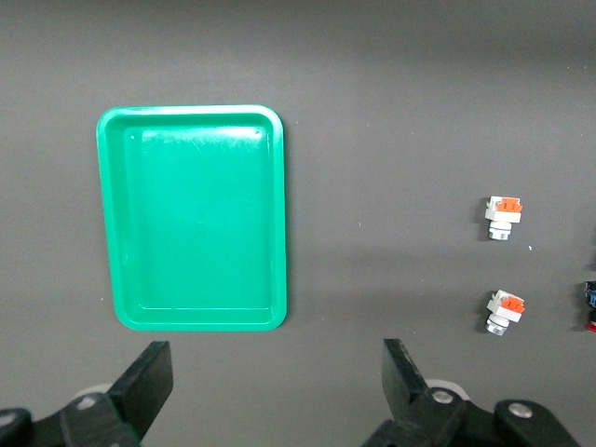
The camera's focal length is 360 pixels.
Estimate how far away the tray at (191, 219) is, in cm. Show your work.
True size ≈ 33.1 cm
Edges: (189, 106), (194, 331)
Apparent size = sqrt((194 - 189)^2 + (331 - 106)^2) = 225 px
Depth = focal length * true size / apparent size = 360 * 33.1 / 225 = 53.0 cm
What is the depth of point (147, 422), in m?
0.129
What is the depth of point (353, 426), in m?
0.606
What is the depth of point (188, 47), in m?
0.509
